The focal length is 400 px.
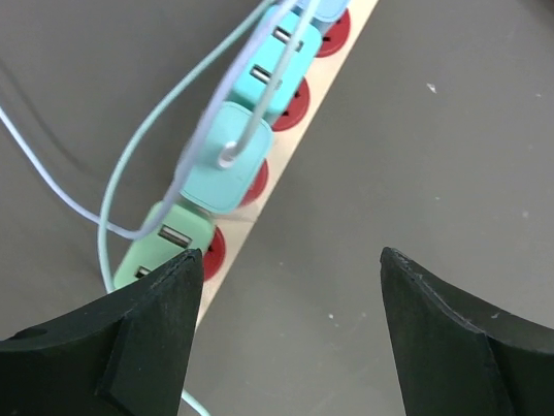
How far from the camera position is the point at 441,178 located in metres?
0.253

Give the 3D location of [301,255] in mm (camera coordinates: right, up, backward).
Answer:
(15, -28, -241)

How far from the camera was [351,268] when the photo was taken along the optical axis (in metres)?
0.246

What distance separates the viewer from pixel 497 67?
25.6 cm

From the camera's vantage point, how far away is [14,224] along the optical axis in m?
0.215

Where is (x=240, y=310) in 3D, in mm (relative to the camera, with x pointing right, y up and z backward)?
(-21, -60, -236)

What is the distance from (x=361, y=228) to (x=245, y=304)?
0.274ft

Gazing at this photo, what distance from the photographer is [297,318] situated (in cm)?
24.2

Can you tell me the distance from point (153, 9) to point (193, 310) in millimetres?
170

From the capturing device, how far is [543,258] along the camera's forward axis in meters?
0.268

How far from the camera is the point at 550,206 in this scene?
0.267m

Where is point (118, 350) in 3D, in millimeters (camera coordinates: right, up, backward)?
(-32, -29, -81)

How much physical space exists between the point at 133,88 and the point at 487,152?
22.1 cm

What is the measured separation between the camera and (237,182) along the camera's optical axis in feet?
0.522

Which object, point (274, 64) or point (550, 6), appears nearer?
point (274, 64)

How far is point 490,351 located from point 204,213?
11.8 centimetres

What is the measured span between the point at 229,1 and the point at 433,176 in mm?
161

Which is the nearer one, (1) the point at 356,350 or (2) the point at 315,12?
(2) the point at 315,12

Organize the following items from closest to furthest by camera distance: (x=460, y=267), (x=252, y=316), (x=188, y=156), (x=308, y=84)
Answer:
(x=188, y=156), (x=308, y=84), (x=252, y=316), (x=460, y=267)

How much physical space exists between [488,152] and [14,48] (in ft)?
0.926

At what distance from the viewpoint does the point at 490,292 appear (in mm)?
263

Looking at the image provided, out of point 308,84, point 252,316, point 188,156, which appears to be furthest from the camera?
point 252,316

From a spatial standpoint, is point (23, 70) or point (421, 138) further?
point (421, 138)
